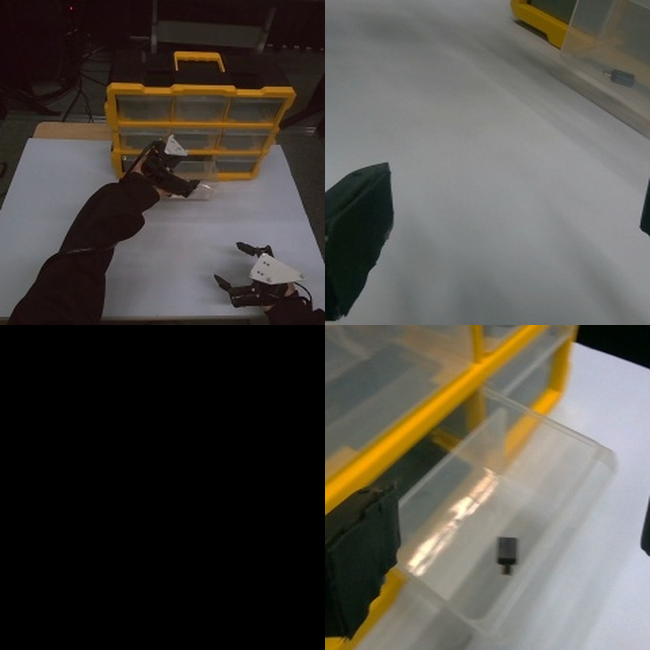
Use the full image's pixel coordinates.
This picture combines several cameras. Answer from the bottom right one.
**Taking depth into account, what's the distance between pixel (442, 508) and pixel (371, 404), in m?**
Around 0.116 meters.

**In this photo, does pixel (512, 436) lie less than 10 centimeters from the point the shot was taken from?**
Nope.

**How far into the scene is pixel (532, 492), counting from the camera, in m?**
Around 0.268 meters.

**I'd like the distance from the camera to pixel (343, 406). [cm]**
Around 11.9 centimeters.

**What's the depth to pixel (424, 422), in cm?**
Around 16.0 centimeters.

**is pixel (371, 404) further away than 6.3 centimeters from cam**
Yep.

